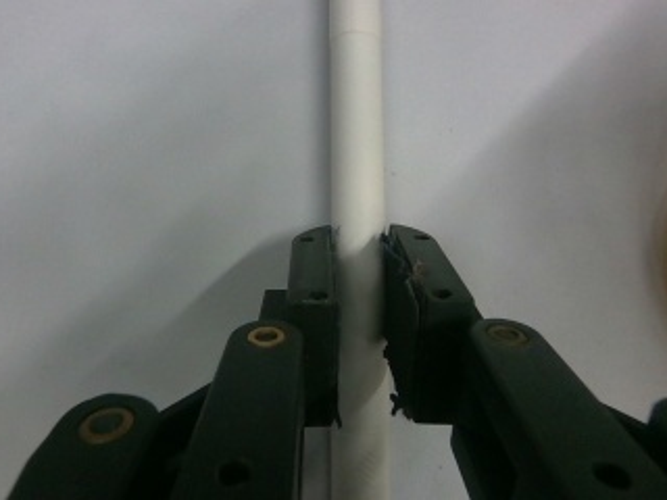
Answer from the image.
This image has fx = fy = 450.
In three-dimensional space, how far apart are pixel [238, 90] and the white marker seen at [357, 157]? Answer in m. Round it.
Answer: About 0.04 m
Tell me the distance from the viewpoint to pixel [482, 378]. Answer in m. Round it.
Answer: About 0.07 m
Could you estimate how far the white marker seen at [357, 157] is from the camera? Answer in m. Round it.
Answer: About 0.09 m
